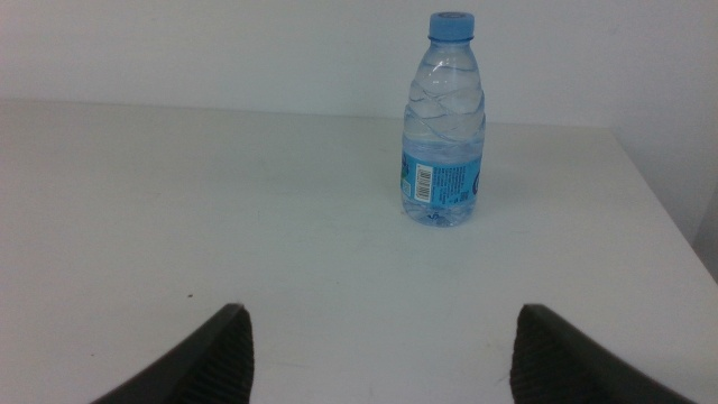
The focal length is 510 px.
How far apart are the surface at (664, 264) and the surface at (393, 238) in real space, point to point? Answer: Approximately 20.3 cm.
Distance of the surface at (68, 93) from the lens? Answer: Approximately 69.1 cm.
Is the separation between the surface at (393, 238) and the camera under 90 cm? Reply YES or NO. Answer: YES.
distance camera the surface at (664, 264) Answer: Approximately 37.9 cm.
Tell me how far it is between the surface at (432, 245) and the surface at (562, 242). Answer: Approximately 10.3 cm.
The surface at (301, 245) vs the surface at (26, 189): is the first one nearer the camera? Reply YES or NO. Answer: YES.
